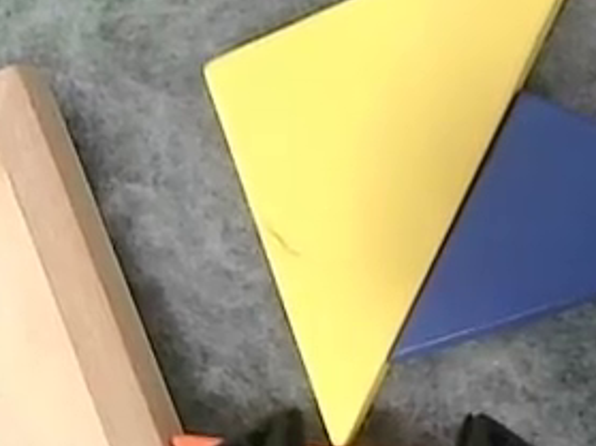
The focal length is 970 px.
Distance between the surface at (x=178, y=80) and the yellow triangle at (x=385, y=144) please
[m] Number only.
0.043
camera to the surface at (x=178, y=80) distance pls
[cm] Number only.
17.7
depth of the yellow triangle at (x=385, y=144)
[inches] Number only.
6.2
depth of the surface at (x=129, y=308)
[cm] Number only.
17.3
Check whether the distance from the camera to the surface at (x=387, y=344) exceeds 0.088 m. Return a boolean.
true
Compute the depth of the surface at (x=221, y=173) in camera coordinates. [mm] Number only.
174
